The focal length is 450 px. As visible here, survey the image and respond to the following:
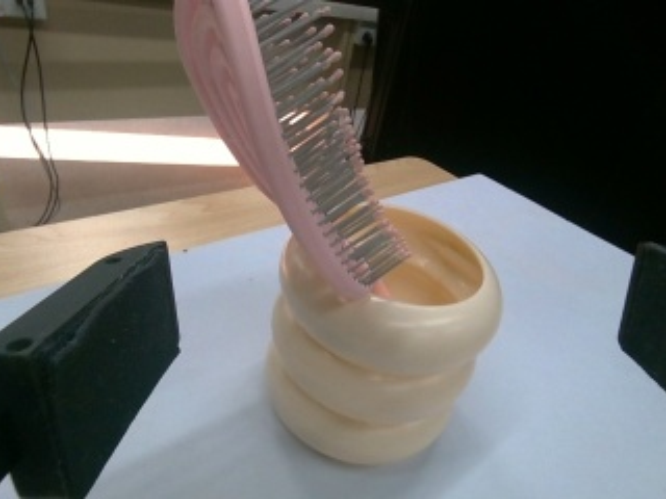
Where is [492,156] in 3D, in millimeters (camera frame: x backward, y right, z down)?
(-1233, 442, -256)

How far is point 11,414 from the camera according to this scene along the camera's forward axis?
59mm

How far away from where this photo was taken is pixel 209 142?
1918 millimetres

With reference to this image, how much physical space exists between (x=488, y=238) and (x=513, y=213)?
7.7cm

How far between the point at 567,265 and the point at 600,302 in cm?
5.2

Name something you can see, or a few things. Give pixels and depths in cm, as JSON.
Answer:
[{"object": "cream ribbed cup", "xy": [381, 354], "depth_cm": 17.5}]

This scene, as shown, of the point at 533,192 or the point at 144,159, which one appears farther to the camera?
the point at 144,159

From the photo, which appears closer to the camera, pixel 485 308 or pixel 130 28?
pixel 485 308

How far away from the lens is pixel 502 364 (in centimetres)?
29.6

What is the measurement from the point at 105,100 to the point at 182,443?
135.4cm

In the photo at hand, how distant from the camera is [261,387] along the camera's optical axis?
249mm

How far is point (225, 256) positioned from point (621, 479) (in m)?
0.28

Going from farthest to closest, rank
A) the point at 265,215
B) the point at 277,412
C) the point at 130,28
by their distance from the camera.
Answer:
the point at 130,28 → the point at 265,215 → the point at 277,412

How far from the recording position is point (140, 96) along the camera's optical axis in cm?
137.3

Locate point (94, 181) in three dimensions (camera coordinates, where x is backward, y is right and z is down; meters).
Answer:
(-1.659, -0.860, -0.245)

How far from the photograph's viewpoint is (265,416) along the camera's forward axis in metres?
0.23

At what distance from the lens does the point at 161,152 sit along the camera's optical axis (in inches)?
72.50

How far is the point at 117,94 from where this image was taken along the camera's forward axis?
133.1 cm
